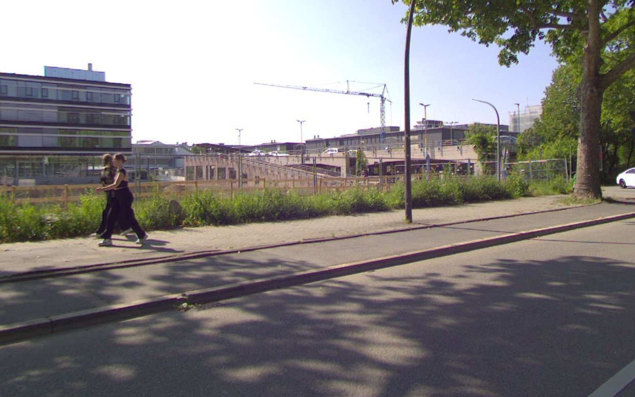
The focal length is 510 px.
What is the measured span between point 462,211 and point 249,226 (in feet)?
24.6

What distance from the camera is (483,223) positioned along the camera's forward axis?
13.6m

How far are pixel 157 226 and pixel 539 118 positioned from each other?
5176 centimetres

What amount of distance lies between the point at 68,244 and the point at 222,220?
437 centimetres

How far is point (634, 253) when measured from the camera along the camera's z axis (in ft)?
30.2

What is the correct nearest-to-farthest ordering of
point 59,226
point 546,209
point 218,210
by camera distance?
point 59,226 < point 218,210 < point 546,209

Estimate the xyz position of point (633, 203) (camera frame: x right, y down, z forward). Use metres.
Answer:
(12.44, 0.15, 20.62)

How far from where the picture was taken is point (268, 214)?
14049 millimetres

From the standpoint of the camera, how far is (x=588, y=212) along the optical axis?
16836mm

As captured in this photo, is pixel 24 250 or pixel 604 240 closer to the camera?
pixel 24 250

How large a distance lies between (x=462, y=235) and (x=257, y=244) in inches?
186

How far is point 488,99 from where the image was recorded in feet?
83.3

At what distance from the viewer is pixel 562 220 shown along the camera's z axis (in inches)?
568

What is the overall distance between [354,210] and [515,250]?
688 centimetres

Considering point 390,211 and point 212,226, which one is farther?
point 390,211

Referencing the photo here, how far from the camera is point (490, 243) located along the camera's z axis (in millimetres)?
10857

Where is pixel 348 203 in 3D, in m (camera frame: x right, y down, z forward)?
(0.98, 0.14, 16.38)

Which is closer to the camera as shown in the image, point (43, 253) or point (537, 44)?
point (43, 253)

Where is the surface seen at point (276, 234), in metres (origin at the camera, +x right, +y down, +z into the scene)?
(-0.91, 0.75, 11.09)

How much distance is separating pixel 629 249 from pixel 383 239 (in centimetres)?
450

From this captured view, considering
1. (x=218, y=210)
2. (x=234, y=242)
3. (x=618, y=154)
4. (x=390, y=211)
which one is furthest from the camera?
(x=618, y=154)

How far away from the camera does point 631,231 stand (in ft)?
41.7

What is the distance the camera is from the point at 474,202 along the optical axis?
2048 cm
